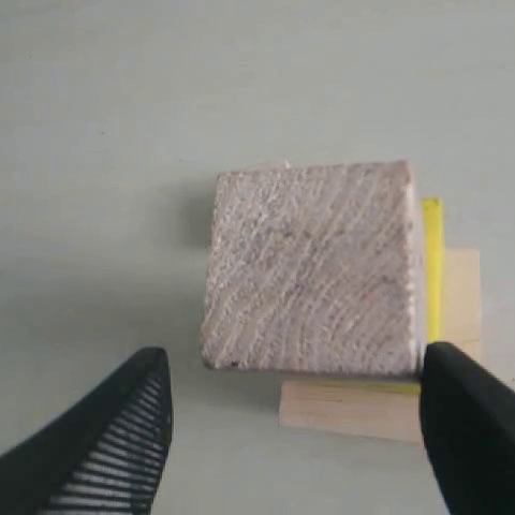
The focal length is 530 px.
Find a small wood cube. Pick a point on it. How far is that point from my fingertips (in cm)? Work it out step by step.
Where the fingertips would meet: at (295, 386), depth ≈ 12.0 cm
Small wood cube: at (315, 273), depth ≈ 12.7 cm
Ahead = object depth - fingertip depth = 12.7 - 12.0 = 0.7 cm
Right of the fingertips ≈ 0.5 cm
Down from the fingertips ≈ -2.5 cm
Total distance = √(ahead² + right² + down²) = √(0.7² + 0.5² + (-2.5)²) = 2.6 cm
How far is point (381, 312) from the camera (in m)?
0.119
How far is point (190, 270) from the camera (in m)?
0.367
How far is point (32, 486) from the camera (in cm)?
6.6
